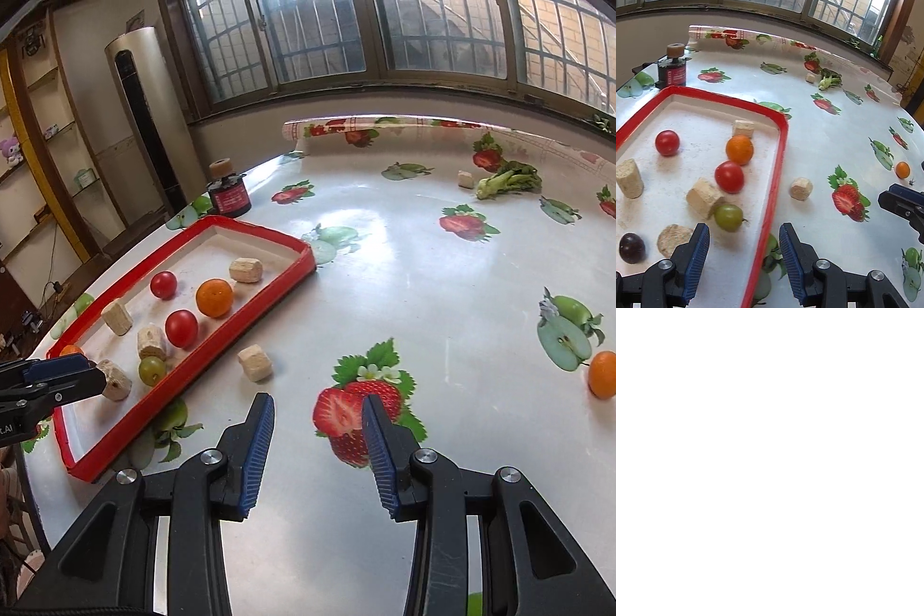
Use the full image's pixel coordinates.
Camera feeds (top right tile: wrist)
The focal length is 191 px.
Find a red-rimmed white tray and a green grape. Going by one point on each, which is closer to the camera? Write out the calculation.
Red-rimmed white tray: at (778, 173), depth ≈ 20.8 cm
Green grape: at (728, 217), depth ≈ 17.2 cm
Depths: 17.2 < 20.8
Closer to the camera: green grape
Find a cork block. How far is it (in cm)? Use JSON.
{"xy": [801, 188], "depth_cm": 21.0}
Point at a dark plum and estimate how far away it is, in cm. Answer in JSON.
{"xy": [632, 248], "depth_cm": 13.5}
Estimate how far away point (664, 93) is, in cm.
27.3
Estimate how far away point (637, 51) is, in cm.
112.0
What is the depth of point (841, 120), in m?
0.368
